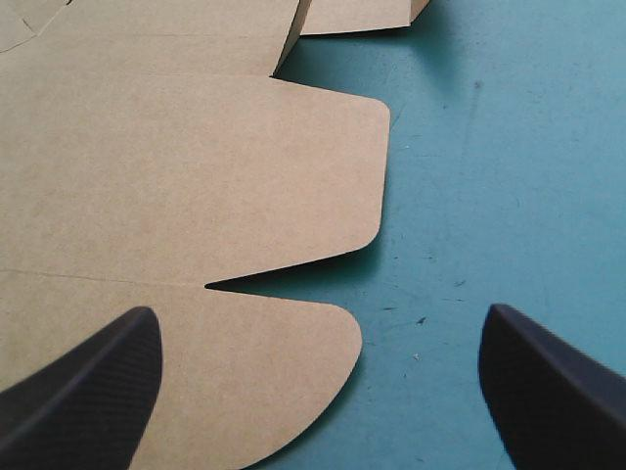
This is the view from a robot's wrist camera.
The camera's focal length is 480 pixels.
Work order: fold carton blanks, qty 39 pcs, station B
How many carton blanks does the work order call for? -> The work order calls for 39 pcs.
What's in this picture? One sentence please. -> A flat piece of brown cardboard with rounded flaps lies on a scuffed blue-green surface, with two dark, blurry gripper fingers at the bottom corners.
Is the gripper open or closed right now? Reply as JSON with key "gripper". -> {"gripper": "open"}
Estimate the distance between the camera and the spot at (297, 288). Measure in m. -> Around 0.285 meters
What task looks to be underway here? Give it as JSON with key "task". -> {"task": "handling or folding a flat cardboard box blank"}
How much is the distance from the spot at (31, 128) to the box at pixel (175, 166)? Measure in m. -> Around 0.136 meters
